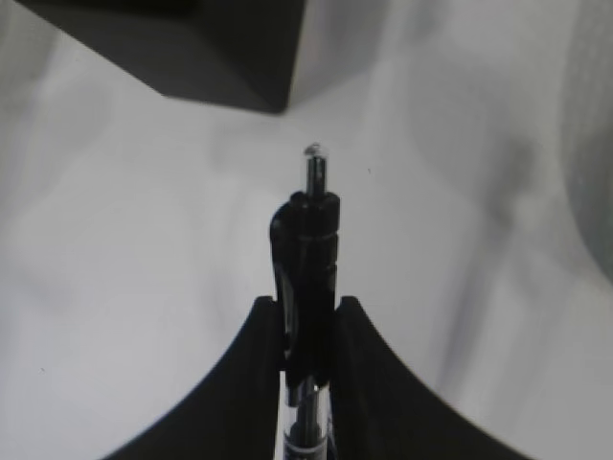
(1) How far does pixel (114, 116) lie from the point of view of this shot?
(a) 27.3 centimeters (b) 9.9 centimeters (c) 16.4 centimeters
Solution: a
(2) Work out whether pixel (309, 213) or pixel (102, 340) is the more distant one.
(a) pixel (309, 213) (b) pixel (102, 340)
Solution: b
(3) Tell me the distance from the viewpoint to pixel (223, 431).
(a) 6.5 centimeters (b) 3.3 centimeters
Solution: a
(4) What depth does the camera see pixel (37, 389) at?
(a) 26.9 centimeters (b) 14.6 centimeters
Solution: a
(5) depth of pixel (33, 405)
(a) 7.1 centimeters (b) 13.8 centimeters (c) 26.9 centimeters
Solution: c
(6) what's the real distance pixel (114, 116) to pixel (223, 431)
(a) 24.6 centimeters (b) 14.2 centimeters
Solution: a
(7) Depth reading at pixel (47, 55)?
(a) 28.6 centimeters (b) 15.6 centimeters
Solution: a
